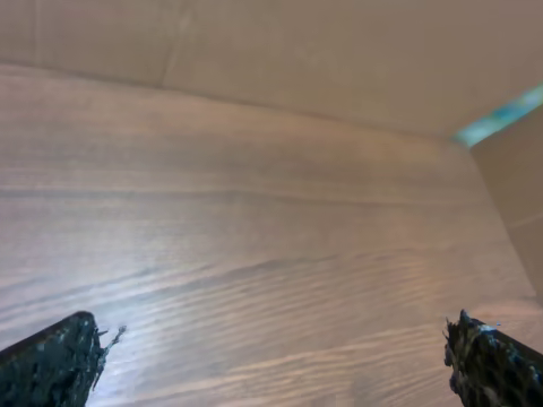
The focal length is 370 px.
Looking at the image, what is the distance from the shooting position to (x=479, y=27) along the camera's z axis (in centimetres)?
53.2

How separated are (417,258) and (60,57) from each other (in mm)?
598

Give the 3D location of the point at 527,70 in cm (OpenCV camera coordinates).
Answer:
(47.3, -24.6, 66.1)

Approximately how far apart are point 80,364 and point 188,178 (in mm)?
400

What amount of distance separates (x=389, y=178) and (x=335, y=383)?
1.254ft

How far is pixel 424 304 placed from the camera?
1.914ft

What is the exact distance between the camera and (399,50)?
0.546 metres

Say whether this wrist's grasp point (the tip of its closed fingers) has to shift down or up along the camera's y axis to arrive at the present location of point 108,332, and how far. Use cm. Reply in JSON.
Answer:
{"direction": "down", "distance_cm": 9.3}

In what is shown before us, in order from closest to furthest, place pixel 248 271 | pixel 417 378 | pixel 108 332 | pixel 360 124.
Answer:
1. pixel 108 332
2. pixel 248 271
3. pixel 417 378
4. pixel 360 124

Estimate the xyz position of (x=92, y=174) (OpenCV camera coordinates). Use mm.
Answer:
(-203, -33, 420)

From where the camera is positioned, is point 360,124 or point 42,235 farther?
point 360,124

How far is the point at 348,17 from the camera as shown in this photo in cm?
47.2

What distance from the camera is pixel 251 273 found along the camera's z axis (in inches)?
18.19

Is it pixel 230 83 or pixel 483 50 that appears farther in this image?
pixel 483 50

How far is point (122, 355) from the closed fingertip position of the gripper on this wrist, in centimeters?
32.2

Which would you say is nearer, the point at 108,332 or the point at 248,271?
the point at 108,332

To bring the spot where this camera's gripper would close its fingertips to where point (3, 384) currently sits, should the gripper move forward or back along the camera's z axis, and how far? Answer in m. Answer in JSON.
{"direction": "back", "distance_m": 0.030}

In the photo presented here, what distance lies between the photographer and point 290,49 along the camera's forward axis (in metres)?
0.502

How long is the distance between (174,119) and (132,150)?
0.265ft

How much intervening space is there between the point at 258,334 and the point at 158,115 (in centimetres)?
31.1

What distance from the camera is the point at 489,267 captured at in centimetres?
71.4

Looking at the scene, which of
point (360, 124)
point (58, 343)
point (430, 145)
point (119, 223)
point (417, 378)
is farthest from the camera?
point (430, 145)

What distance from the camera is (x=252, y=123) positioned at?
0.572 meters

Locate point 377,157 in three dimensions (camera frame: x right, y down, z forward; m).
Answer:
(0.200, -0.086, 0.689)

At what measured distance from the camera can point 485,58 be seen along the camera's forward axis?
1.970 ft

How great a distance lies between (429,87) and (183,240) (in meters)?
0.505

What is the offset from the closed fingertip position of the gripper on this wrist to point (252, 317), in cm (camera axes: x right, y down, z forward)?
(-2.3, 10.1, 34.3)
